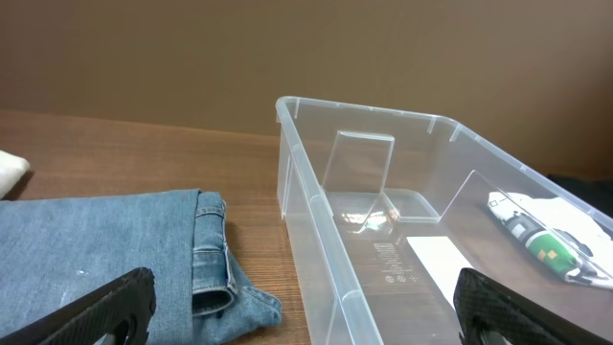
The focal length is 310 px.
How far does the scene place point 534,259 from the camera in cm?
32.1

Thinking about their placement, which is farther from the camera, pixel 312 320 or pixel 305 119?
pixel 305 119

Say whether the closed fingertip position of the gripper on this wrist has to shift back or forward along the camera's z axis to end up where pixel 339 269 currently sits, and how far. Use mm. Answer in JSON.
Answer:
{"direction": "forward", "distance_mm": 67}

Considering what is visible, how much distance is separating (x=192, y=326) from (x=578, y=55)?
2.796 feet

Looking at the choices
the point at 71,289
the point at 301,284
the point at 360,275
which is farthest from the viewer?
the point at 360,275

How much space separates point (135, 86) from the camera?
0.542 m

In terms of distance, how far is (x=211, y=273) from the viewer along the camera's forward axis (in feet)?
0.824

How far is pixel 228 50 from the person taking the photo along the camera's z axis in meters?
0.535

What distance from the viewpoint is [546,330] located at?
0.060 metres

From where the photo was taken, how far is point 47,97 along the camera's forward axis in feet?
1.734

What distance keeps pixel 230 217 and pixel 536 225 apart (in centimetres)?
34.5

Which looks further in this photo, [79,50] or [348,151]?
[79,50]

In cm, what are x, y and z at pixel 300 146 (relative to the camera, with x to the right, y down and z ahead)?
(-0.7, -2.5, 28.2)

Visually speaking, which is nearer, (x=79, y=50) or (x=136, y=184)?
(x=136, y=184)

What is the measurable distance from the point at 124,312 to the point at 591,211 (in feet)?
1.231

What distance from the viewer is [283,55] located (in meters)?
0.553

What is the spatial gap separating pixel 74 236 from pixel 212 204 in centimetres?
11.9

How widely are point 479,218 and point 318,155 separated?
227 millimetres

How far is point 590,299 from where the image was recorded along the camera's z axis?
268mm

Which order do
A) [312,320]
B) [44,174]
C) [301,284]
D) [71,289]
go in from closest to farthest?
[71,289] → [312,320] → [301,284] → [44,174]

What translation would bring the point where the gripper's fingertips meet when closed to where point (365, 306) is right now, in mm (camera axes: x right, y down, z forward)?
(27, 26, 43)

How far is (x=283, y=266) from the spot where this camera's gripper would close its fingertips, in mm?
248

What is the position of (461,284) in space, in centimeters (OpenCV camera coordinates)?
(4.6, 3.3, 9.2)

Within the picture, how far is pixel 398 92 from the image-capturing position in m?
0.626

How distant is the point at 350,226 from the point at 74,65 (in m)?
0.517

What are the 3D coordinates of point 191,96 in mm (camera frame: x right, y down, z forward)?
(-213, -141, 566)

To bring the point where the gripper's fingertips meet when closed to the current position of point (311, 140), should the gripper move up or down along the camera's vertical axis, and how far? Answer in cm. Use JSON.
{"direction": "up", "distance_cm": 8.0}
